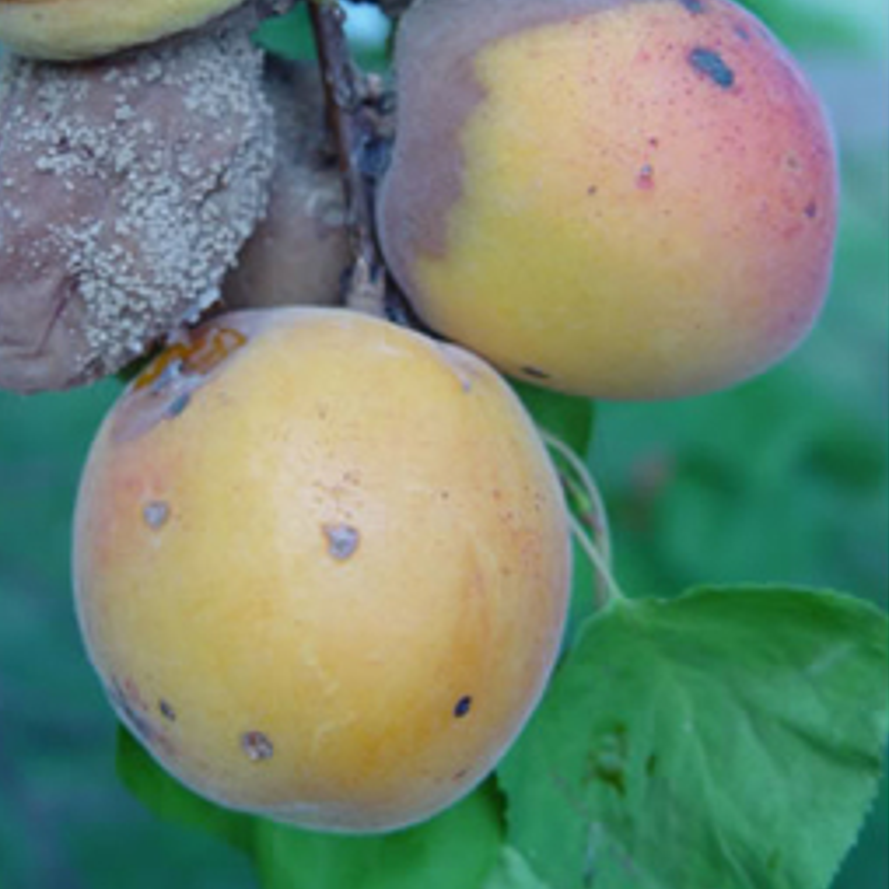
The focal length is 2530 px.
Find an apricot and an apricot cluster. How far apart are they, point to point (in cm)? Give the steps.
Apricot: pixel (320, 568), depth ≈ 23.3 cm
Apricot cluster: pixel (477, 180), depth ≈ 24.8 cm
Offset in the image plane ≈ 3.9 cm
Depth offset = 24.8 − 23.3 = 1.5 cm
Straight-line distance = √(offset in the image plane² + depth offset²) = √(3.9² + 1.5²) = 4.2 cm
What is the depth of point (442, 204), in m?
0.249
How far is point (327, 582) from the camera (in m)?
0.233
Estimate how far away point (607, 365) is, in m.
0.250
